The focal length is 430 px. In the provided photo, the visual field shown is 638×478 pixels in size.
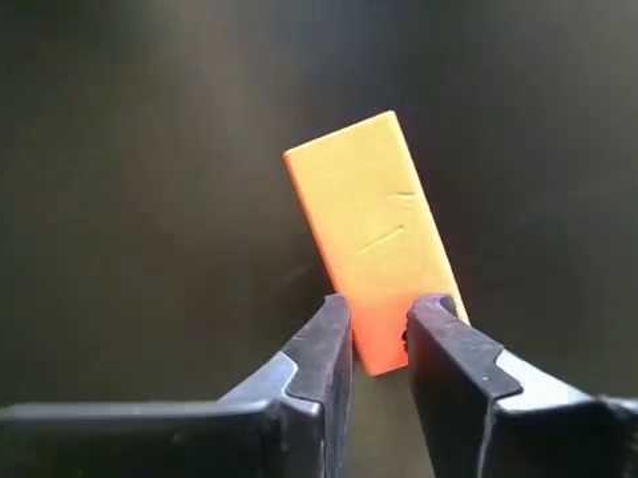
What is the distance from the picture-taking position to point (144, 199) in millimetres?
120

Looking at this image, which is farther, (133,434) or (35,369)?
(35,369)

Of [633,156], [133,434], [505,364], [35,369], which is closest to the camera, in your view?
[133,434]

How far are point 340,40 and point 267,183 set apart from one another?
41 millimetres

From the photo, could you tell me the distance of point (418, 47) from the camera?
0.356ft

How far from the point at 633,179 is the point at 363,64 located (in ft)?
0.25

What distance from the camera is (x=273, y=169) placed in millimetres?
116

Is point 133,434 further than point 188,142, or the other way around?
point 188,142

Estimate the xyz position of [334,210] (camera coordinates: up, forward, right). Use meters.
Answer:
(0.007, 0.101, 0.004)

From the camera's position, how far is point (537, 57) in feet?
0.35

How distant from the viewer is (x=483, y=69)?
10.7 centimetres

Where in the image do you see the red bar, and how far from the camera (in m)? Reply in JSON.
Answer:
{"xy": [375, 258], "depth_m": 0.102}

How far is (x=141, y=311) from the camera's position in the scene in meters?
0.12

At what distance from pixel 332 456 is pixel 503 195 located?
76mm

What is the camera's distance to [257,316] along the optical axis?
0.395ft

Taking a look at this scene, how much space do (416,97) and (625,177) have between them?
0.188 ft

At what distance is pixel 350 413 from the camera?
12.0 cm

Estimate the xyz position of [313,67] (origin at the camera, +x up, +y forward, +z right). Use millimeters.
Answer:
(44, 112, -1)
